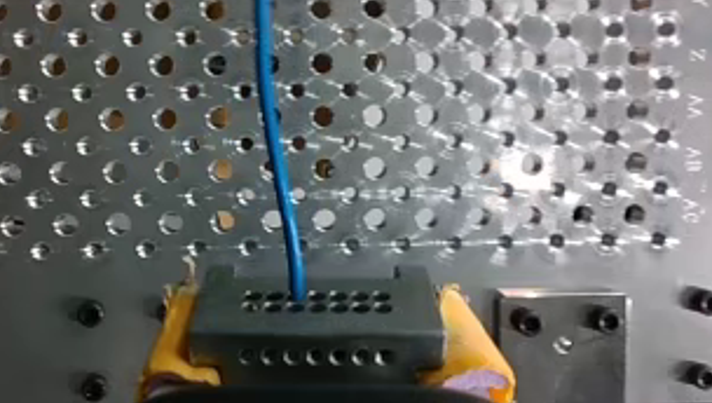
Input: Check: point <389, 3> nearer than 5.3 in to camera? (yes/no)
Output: no
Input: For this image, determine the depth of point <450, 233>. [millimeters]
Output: approx. 279 mm
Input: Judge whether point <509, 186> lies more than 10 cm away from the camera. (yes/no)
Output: yes
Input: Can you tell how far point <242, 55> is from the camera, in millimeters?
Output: approx. 264 mm
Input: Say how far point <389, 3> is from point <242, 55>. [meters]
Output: approx. 0.058 m
